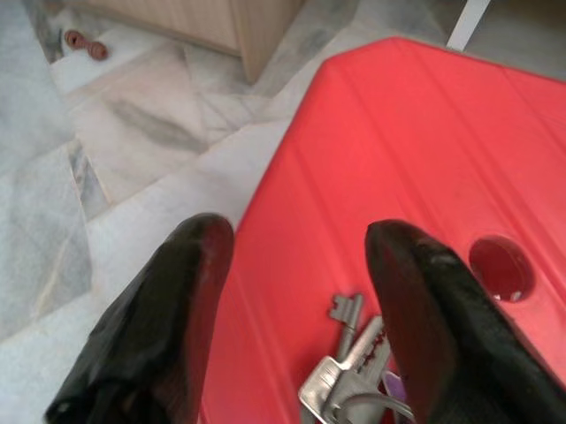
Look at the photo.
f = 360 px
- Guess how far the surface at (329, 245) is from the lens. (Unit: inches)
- around 7.0in
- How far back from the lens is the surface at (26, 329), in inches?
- around 24.5in
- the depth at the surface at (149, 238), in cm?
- around 67.1cm
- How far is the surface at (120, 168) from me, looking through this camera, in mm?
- around 732mm
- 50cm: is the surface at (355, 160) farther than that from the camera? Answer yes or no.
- no
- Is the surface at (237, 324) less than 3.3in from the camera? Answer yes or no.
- no
